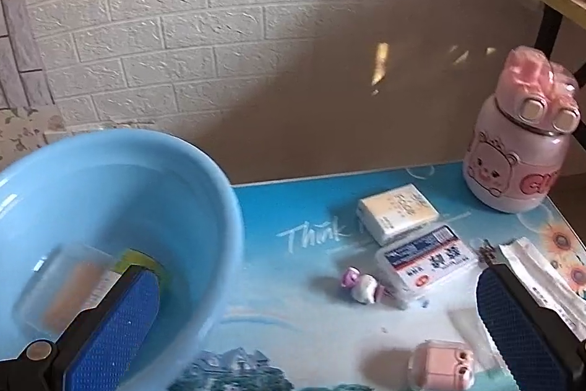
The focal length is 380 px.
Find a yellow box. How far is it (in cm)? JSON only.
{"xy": [396, 214], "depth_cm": 33.8}
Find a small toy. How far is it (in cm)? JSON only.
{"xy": [363, 286], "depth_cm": 28.3}
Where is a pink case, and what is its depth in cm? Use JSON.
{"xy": [440, 365], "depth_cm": 22.0}
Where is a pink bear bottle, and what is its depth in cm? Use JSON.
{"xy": [518, 146], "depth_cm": 31.8}
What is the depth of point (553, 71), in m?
0.30
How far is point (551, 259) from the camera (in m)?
0.32
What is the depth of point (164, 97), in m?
0.75
